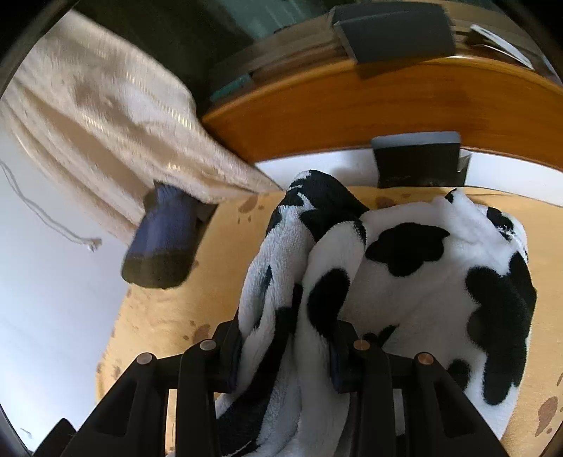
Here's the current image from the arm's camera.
The point at (x=307, y=144) appears at a camera distance of 254 millimeters.
The nearer to the camera, of the point at (x=374, y=348) and the point at (x=281, y=193), is the point at (x=374, y=348).
Between the point at (x=196, y=255) and the point at (x=316, y=407), the one closer to the camera is the point at (x=316, y=407).
The point at (x=149, y=367) is at a depth of 60 millimeters.
Measured from the camera, the point at (x=293, y=379) is 78 millimeters away.
